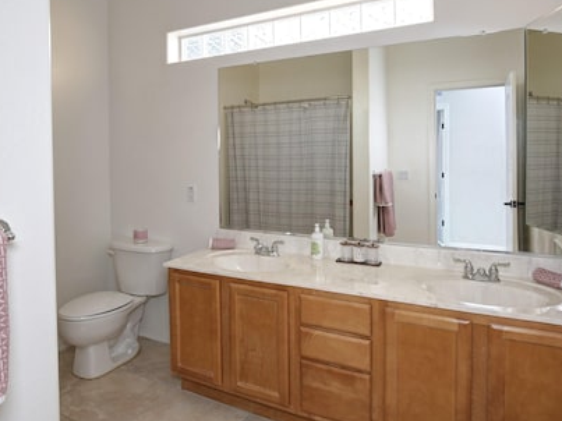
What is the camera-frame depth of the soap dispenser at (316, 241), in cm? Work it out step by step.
Opposite edges: (316, 223), (316, 259)
Real size across the view ≈ 22.3 cm
Apparent size = 259 - 223 = 36 px
Focal length ≈ 390 px
Distance = focal length * real size / apparent size = 390 * 22.3 / 36 = 241.6 cm
